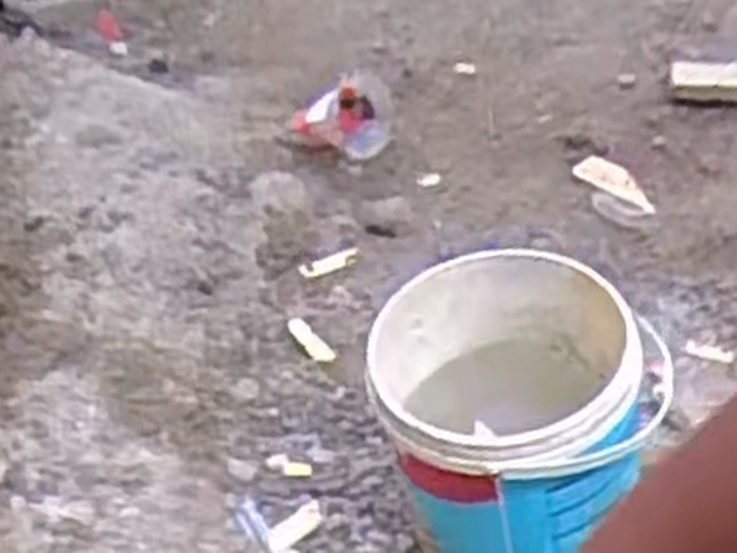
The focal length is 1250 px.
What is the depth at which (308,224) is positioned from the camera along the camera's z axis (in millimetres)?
1197

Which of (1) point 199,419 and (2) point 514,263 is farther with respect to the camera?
(1) point 199,419

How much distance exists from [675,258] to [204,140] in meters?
0.467

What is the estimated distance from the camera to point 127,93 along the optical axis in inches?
51.33

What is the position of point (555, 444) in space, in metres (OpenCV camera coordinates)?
(0.115, 0.103, 0.763)

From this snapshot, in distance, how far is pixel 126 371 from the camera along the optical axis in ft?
3.327

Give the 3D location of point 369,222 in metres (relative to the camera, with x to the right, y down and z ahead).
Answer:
(0.001, -0.052, 1.203)

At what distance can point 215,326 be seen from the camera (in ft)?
3.513

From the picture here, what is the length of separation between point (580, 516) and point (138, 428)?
35.7 cm

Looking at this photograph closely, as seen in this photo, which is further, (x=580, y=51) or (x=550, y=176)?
(x=580, y=51)

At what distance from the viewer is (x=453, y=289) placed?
0.891 metres

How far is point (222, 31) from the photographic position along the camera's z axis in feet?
4.969

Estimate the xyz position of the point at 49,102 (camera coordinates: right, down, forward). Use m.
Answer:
(-0.324, -0.176, 1.273)

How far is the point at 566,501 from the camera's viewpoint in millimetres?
797

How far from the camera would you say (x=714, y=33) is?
143.8 cm

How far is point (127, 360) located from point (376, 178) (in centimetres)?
35.4

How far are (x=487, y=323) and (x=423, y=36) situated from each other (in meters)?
0.654

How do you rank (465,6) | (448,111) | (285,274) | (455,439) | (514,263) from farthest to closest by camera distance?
(465,6) → (448,111) → (285,274) → (514,263) → (455,439)

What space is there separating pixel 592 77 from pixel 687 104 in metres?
0.107

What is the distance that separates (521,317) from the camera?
2.963 feet

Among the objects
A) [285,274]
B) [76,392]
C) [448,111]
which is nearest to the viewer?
[76,392]

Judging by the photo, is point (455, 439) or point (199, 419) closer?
point (455, 439)

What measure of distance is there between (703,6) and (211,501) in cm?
90.4
